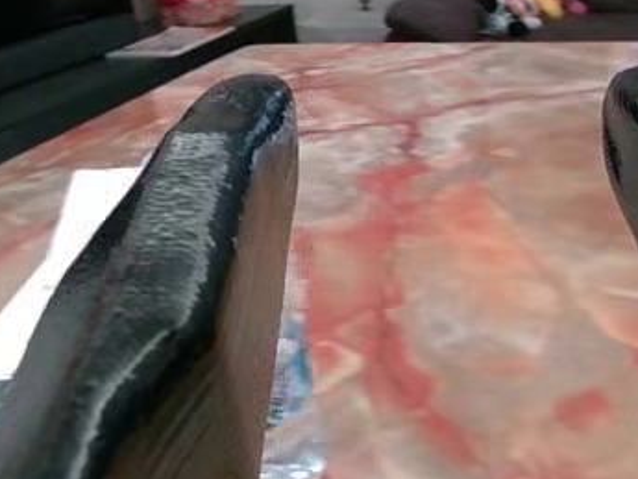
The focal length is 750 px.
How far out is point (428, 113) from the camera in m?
0.669

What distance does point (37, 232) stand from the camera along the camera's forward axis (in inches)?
21.51

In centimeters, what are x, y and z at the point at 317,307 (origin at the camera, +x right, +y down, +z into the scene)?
(-0.1, 3.5, 40.7)

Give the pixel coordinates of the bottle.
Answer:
[282,404]

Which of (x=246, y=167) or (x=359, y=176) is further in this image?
(x=359, y=176)

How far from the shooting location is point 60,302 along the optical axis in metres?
0.062

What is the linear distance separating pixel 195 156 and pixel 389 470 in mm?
248

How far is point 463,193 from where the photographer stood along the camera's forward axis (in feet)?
1.679

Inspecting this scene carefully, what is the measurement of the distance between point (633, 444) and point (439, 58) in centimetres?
62.4

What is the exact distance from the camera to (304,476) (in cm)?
28.5

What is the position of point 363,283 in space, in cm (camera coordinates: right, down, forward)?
(2.4, 2.4, 42.2)

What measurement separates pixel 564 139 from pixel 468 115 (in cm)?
10.2

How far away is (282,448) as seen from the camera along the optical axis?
27.1 cm

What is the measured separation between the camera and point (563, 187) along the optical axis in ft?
1.636

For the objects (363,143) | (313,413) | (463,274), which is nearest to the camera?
(313,413)

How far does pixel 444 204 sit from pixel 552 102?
0.226 meters

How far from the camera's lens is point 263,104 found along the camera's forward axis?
8.2 cm

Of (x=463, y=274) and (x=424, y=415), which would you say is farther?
(x=463, y=274)
